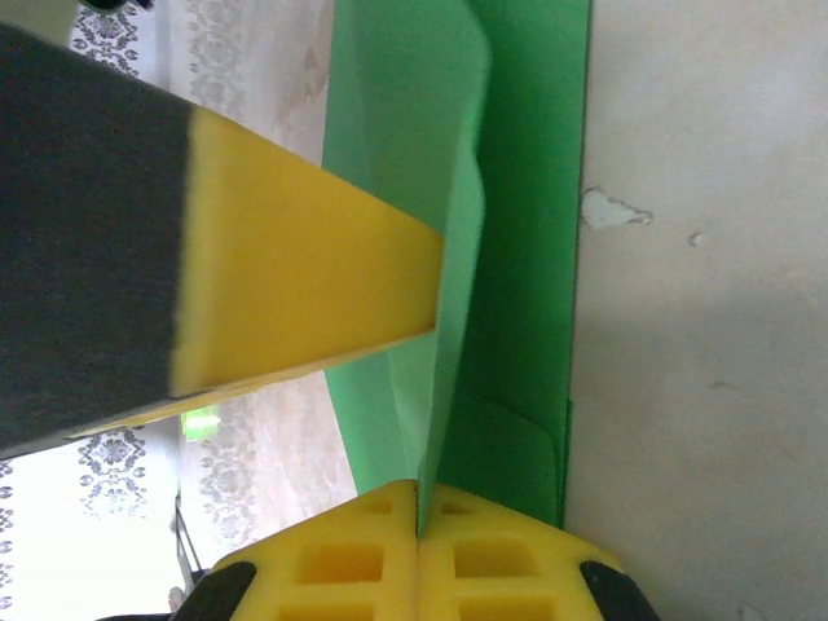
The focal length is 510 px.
Query: Up or down in my own frame, to aim at the paper at (518, 259)? Answer in JSON.
Result: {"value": "up"}
Query: Tell me whether the jaws would still fall short of the paper at (518, 259) once pushed 3 cm along their axis. Answer in JSON.
Result: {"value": false}
Query: If you want to line up with the paper at (518, 259), is it a left or a right move? Answer in JSON.
Result: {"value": "right"}
